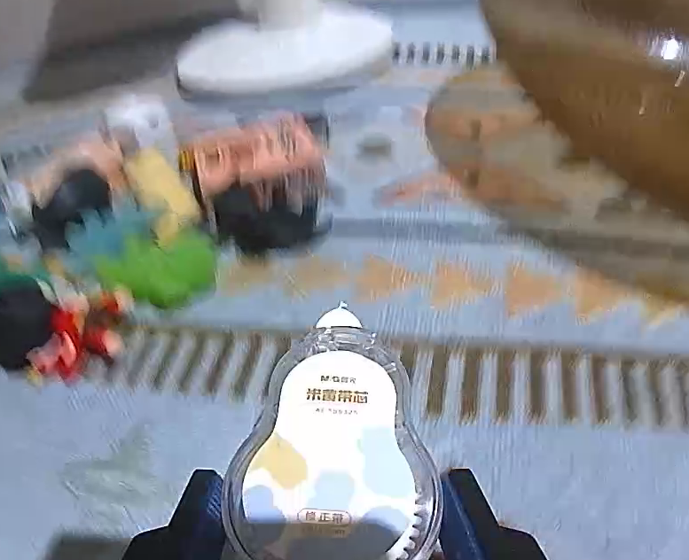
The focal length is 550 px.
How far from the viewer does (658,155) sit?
158 millimetres

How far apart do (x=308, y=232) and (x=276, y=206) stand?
0.055 ft

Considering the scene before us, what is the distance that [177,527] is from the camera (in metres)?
0.087

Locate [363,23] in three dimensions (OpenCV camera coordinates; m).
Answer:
(0.015, -0.191, 0.373)

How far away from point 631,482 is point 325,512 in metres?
0.100

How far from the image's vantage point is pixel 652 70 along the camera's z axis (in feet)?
0.496

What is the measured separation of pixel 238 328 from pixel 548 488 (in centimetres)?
11.9

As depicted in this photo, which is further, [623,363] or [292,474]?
[623,363]

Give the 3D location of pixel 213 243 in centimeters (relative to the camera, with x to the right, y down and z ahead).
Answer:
(-5.6, -1.6, 23.0)

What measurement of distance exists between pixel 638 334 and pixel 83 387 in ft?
0.665

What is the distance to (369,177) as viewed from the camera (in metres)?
0.255

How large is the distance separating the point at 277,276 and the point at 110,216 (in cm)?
9.6

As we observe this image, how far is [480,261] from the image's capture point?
20.8 centimetres

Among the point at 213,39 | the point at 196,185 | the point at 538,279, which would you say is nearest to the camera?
the point at 538,279

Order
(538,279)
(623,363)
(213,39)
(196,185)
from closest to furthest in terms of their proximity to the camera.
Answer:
(623,363) < (538,279) < (196,185) < (213,39)

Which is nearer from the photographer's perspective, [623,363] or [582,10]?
[623,363]

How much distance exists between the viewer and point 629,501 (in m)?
0.132

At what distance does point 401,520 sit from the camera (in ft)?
0.307

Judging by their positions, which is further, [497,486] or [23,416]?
[23,416]

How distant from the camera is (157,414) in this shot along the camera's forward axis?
172mm

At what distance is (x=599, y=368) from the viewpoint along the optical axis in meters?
0.167

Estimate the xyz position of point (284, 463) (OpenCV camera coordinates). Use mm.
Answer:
(-11, 35, 98)

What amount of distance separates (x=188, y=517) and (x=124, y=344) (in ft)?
0.397
